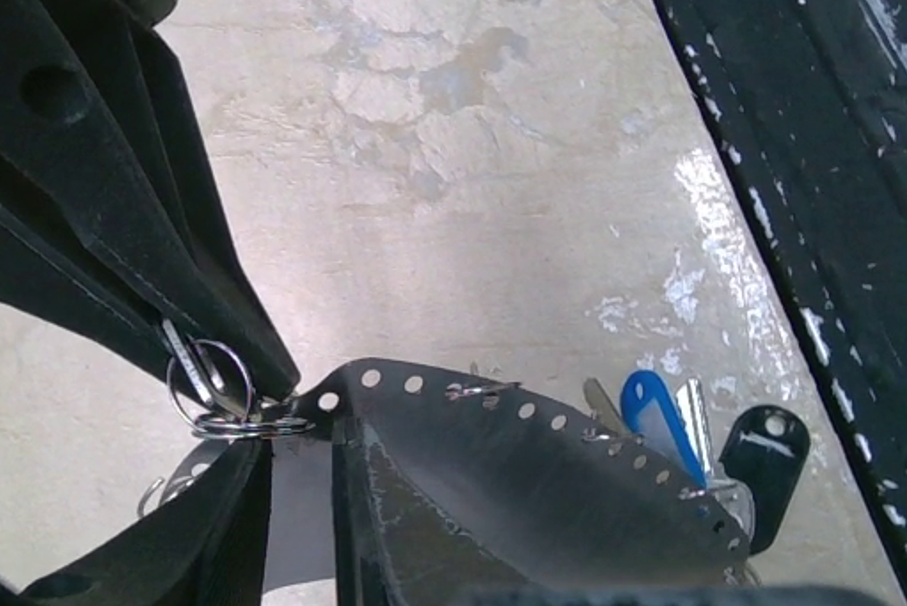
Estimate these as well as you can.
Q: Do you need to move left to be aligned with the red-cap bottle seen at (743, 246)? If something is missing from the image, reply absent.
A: absent
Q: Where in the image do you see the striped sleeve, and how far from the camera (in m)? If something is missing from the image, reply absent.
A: absent
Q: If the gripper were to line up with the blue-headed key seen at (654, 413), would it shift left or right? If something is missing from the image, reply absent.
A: right
